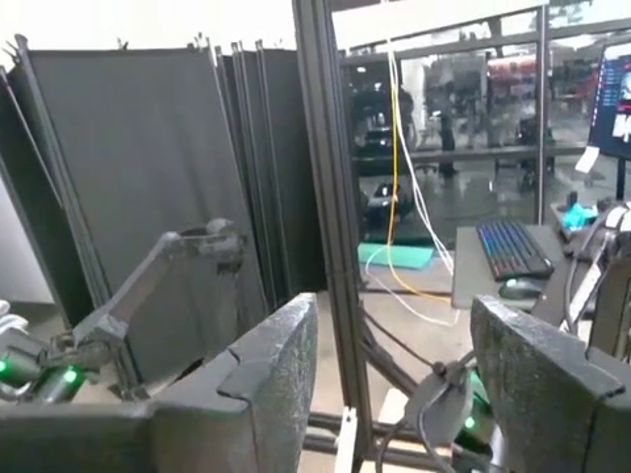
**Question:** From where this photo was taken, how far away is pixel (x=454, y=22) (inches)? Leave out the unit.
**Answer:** 125.5

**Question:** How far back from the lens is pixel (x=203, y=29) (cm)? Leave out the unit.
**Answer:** 239.6

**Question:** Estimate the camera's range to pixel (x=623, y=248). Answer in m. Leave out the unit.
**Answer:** 0.461

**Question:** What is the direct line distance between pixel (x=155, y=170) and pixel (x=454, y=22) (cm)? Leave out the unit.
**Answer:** 248.9

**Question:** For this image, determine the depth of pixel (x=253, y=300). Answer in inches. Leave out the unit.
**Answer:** 108.9

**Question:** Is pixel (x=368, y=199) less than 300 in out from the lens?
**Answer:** Yes

